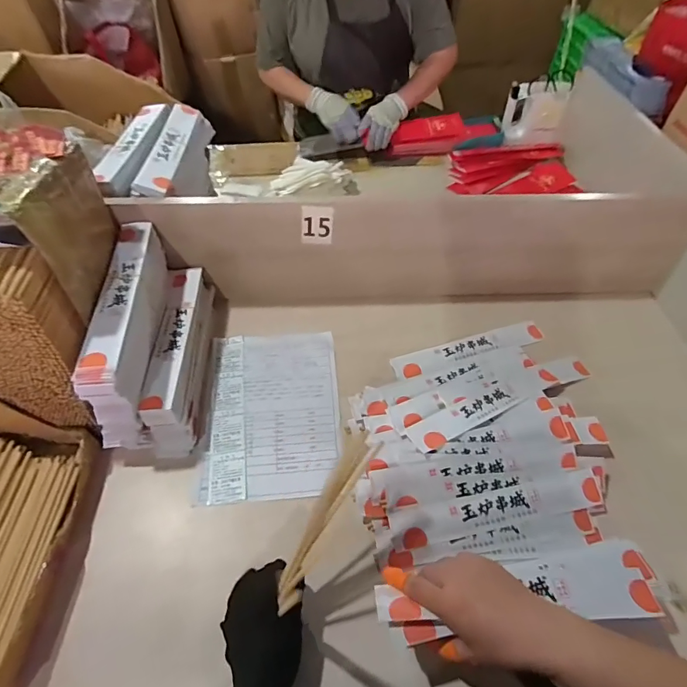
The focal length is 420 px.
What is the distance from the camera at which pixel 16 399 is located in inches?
20.57

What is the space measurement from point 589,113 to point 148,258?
1.036m

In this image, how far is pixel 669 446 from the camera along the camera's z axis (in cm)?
68.3

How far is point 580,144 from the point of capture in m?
1.055

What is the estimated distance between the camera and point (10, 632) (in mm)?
419

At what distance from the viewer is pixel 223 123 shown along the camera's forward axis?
1574 millimetres

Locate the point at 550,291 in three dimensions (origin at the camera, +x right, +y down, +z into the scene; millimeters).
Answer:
(417, -104, 849)

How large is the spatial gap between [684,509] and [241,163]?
1.153m

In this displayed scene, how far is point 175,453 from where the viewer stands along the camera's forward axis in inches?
22.88

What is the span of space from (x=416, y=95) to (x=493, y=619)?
1.182 meters

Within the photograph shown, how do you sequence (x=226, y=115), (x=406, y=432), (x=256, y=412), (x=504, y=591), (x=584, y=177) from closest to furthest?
(x=504, y=591) < (x=406, y=432) < (x=256, y=412) < (x=584, y=177) < (x=226, y=115)

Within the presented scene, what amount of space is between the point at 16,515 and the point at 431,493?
493mm

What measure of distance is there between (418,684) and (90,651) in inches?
13.84

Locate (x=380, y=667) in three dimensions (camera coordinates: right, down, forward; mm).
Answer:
(39, 346, 449)

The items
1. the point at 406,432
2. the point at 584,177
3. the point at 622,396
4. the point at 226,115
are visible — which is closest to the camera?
the point at 406,432

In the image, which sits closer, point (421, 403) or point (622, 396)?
point (421, 403)

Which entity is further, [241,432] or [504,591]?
[241,432]

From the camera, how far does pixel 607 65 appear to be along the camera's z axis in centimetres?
94.6

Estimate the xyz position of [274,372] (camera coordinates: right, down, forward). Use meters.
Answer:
(-0.112, 0.047, 0.685)

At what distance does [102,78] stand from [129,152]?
0.525 metres

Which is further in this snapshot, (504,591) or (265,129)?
(265,129)

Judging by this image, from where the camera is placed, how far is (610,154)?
37.65 inches

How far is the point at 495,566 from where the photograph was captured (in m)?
0.409
